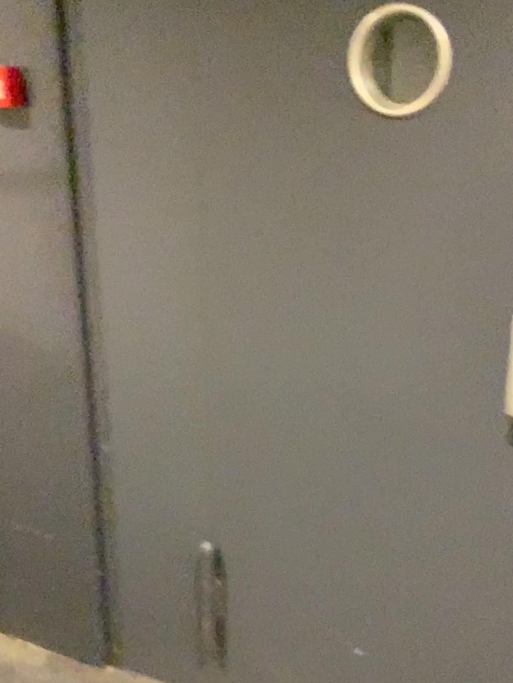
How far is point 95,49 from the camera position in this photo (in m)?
2.15

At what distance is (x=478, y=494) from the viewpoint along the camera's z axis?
6.32 ft

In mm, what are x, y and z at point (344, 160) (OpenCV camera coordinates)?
(175, -355, 1914)

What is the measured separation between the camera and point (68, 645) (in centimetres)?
262

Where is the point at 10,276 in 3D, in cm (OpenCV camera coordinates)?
(-60, -16, 240)

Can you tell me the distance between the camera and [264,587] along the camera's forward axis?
2268 millimetres

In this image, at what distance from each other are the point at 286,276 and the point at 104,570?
100 cm

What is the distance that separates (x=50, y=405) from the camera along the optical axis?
2.45 m

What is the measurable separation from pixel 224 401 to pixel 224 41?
2.53 ft

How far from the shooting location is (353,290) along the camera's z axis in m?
1.97

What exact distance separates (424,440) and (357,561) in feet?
1.14

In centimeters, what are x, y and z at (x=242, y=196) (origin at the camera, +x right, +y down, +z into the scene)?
(-3, -30, 205)

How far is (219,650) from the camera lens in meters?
2.38

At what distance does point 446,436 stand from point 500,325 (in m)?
0.26

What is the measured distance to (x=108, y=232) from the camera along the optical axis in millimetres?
2250

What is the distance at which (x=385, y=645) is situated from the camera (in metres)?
2.13
